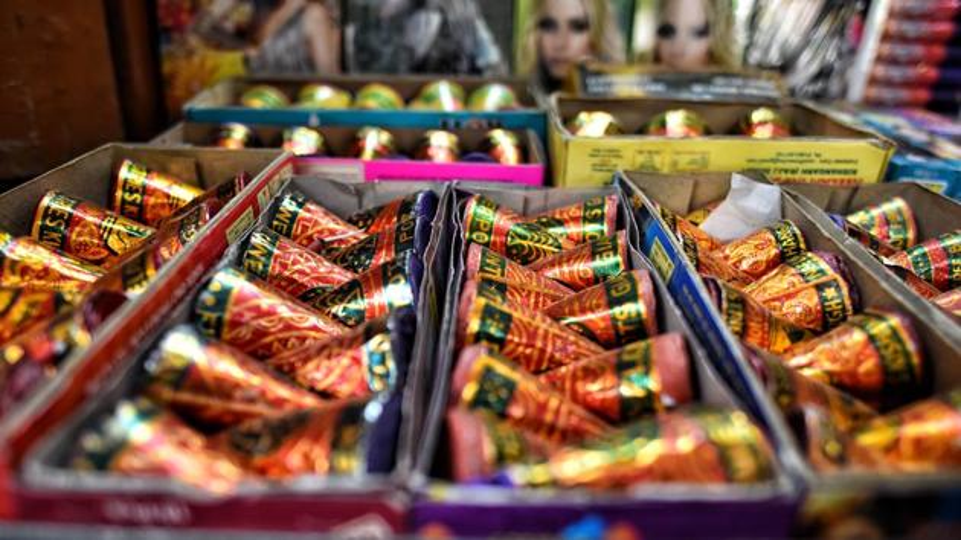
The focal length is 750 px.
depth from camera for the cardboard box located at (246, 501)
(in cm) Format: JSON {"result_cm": 20.6}
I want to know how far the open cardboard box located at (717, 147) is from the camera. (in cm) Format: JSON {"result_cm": 45.9}
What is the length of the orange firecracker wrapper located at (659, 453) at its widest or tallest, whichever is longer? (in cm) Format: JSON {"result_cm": 8.3}
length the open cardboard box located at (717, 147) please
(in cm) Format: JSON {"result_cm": 21.1}
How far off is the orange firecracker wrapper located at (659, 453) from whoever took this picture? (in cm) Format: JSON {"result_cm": 22.8}
